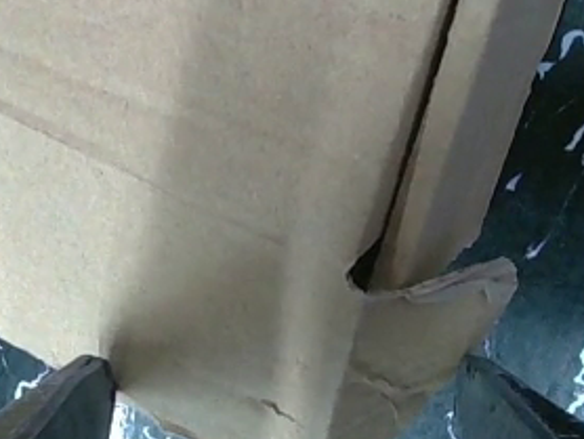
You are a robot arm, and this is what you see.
The distance between the lens and the spot at [61, 314] is 15.1 centimeters.
The nearer to the camera, of the spot at [450, 51] and the spot at [181, 395], is the spot at [450, 51].
Weighing the spot at [227, 68] against the spot at [196, 398] for camera distance, the nearer is the spot at [227, 68].
The spot at [66, 171] appears at a camera distance of 13.7 centimeters.
In this image, the depth of the spot at [280, 383] is roughly 12.9 centimeters.
The estimated distance from the spot at [181, 395] to the spot at [280, 383] is 2.1 centimeters.
The distance separating the spot at [450, 51] and the spot at [196, 398] is roughly 7.2 centimeters.
